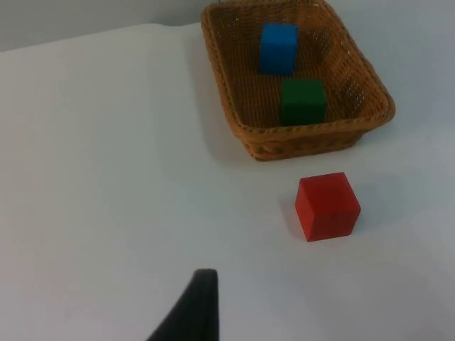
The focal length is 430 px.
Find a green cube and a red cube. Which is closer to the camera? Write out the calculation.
Green cube: at (303, 101), depth ≈ 51.1 cm
Red cube: at (327, 206), depth ≈ 43.2 cm
Depths: 43.2 < 51.1
Answer: red cube
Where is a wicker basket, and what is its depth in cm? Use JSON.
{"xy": [245, 136], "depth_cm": 47.4}
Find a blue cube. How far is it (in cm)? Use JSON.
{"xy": [277, 48], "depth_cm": 59.5}
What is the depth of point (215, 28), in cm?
63.9
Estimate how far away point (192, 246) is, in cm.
45.4
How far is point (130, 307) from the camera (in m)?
0.411
